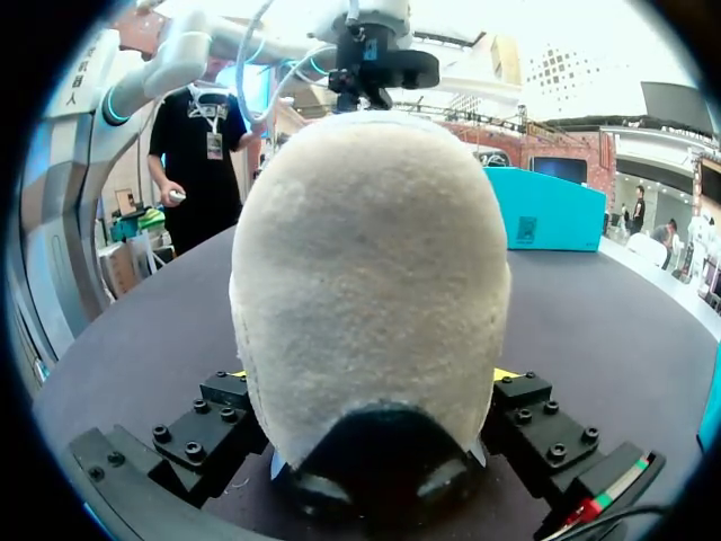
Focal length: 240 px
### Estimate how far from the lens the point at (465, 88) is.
139.8 in

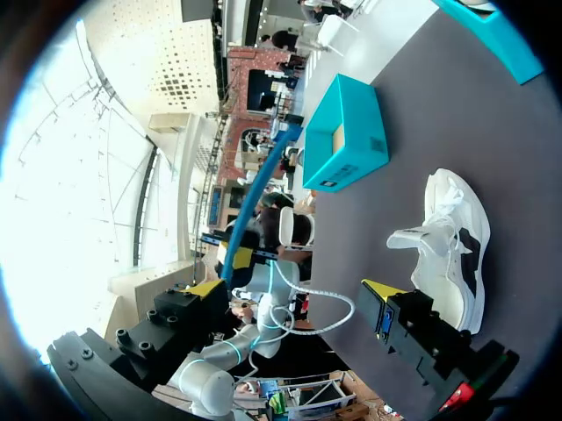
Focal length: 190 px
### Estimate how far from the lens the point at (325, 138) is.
31.0 in

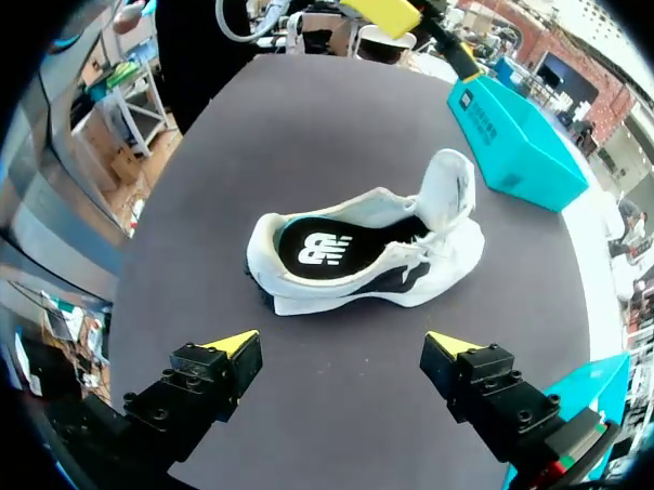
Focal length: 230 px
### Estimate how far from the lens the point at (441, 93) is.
21.6 in

